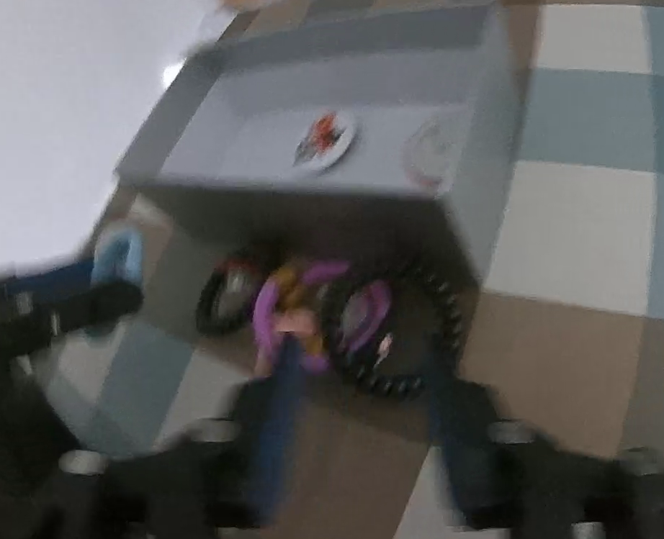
Has the surface at 142,344 got more than 30 centimetres of space between it and the camera? Reply YES or NO. -> NO
How much larger is the depth of the surface at 590,183 than that of the surface at 482,65 in centimetres? -> 2.9 centimetres
I'm checking: the surface at 613,190 further than 20 centimetres from the camera? Reply YES or NO. -> NO
Between the surface at 132,271 and the surface at 613,218, which is further from where the shot was taken? -> the surface at 132,271
